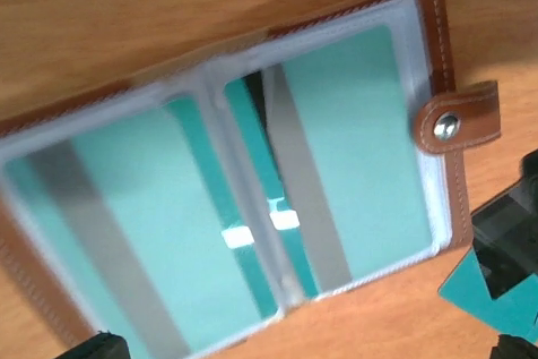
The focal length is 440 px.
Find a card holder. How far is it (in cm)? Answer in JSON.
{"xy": [170, 206], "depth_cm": 13.4}
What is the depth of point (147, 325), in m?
0.15
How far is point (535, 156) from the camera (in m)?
0.12
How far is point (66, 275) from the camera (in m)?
0.13
